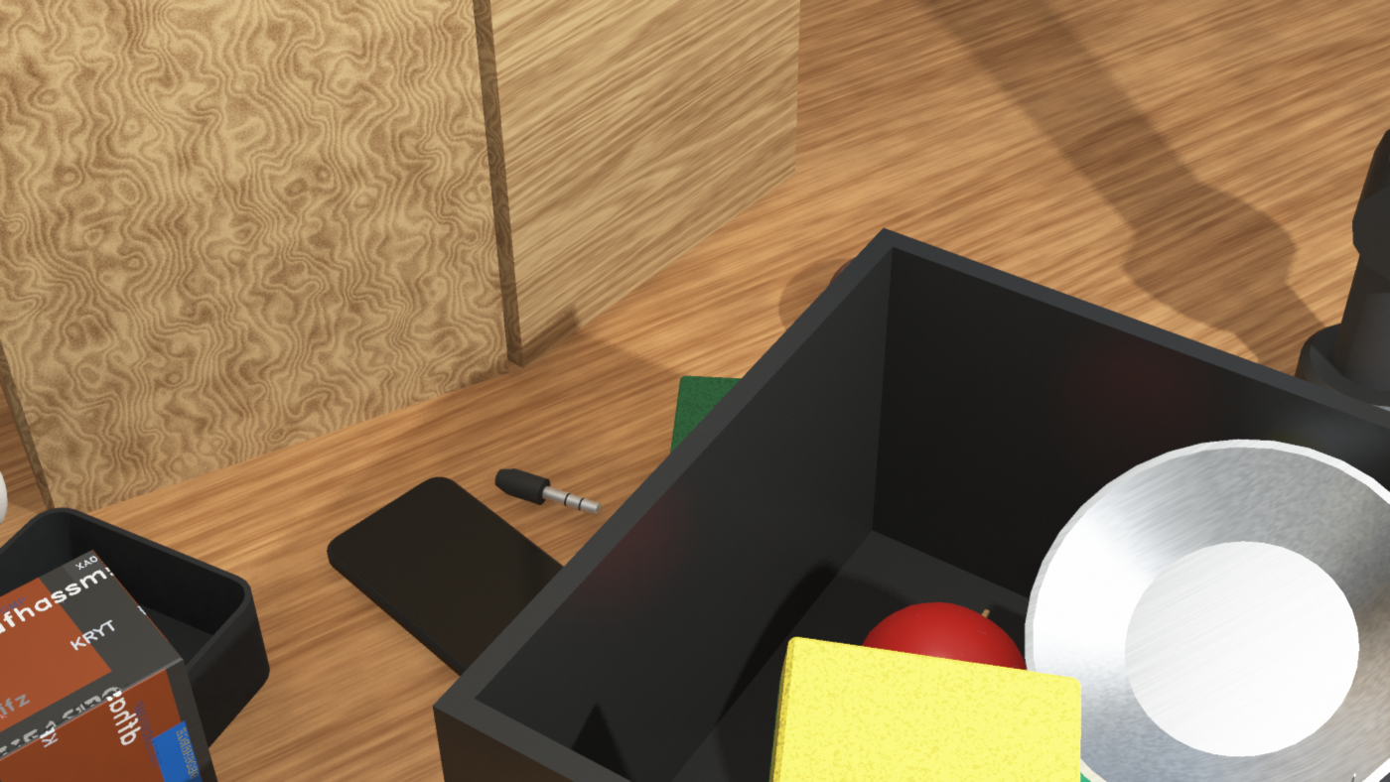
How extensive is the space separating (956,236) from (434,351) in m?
0.306

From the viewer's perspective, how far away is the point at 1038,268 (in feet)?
3.485

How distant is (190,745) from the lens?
68.6cm

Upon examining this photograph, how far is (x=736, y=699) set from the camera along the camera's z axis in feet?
2.740

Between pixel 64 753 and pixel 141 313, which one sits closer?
pixel 64 753

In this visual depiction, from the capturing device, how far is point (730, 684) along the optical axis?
0.822 meters

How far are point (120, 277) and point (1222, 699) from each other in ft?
1.640

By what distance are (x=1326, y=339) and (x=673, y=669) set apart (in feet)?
1.315

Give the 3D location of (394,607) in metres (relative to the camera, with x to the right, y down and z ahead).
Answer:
(-0.135, 0.097, 0.871)

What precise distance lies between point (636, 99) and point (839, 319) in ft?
0.800

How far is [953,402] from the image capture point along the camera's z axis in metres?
0.832

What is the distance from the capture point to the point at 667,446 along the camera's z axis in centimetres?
96.0

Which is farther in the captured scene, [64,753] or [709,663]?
[709,663]

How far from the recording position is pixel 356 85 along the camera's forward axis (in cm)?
85.6

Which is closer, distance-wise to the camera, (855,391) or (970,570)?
(855,391)

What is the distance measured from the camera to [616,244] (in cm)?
101.5

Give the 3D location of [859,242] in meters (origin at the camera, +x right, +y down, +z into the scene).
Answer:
(0.091, -0.083, 1.081)

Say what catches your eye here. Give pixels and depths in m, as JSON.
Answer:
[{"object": "plug", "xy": [541, 490], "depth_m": 0.924}]
